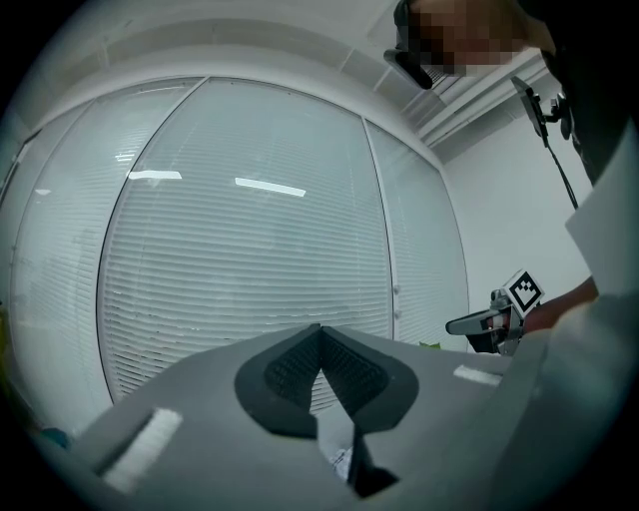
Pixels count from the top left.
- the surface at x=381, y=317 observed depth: 0.579 m
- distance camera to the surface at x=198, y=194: 0.393 m
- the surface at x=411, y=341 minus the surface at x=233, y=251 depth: 0.189 m
